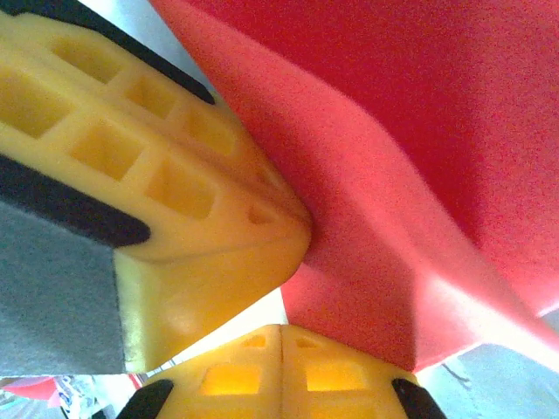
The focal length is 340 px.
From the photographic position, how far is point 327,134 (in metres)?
0.063

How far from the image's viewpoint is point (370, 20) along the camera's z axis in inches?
2.02

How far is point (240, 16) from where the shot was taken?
0.219ft

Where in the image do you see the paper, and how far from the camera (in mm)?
(419, 132), 51 mm

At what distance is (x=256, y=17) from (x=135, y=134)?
0.033 m

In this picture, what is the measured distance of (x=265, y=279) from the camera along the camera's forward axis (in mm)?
66

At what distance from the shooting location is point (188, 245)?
0.046 metres

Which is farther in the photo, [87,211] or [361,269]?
[361,269]

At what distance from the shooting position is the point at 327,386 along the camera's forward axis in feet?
0.236

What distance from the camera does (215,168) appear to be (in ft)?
0.196

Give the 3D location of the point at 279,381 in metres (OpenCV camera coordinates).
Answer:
(0.000, 0.031, 0.063)

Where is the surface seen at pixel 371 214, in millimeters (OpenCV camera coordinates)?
(16, 0, 61)

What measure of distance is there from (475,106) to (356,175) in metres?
0.021

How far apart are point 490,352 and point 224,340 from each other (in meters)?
0.095

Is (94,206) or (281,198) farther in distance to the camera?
(281,198)

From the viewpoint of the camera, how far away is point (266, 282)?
0.223ft

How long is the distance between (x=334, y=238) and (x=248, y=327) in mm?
55
